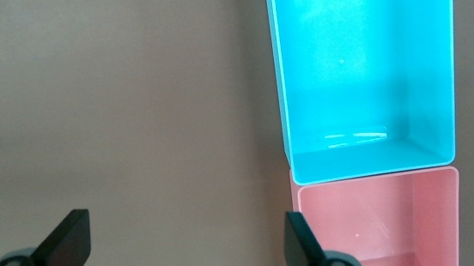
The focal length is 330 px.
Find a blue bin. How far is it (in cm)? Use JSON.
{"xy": [361, 15], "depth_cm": 53.2}
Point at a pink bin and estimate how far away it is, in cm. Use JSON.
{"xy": [392, 220], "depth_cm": 58.6}
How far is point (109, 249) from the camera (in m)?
0.612
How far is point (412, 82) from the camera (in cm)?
53.4
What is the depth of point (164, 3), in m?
0.530
